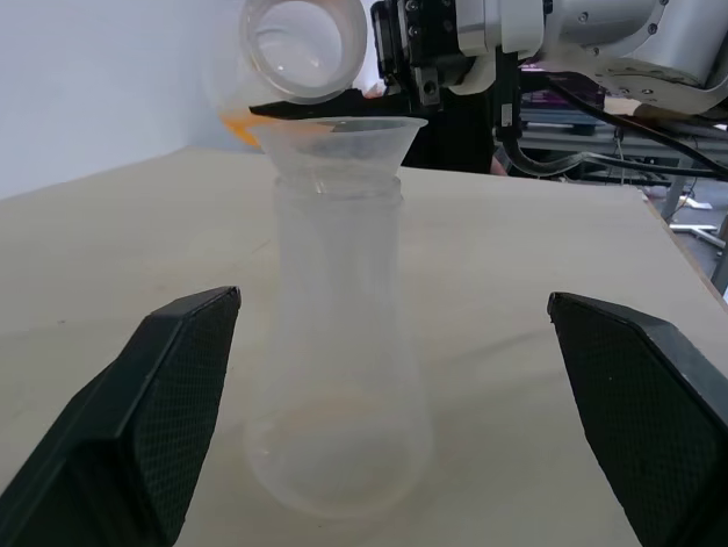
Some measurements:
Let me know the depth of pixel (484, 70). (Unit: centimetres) 22.0 cm
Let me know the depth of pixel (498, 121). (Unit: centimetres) 21.2 cm
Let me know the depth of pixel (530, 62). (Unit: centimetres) 21.7 cm
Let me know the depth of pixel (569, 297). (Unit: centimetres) 9.7 cm
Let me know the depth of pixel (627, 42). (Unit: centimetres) 20.8 cm
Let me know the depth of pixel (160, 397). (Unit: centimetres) 6.3 cm
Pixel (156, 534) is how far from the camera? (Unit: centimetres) 6.4 cm
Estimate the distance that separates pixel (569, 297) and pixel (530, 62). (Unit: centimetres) 16.4 cm
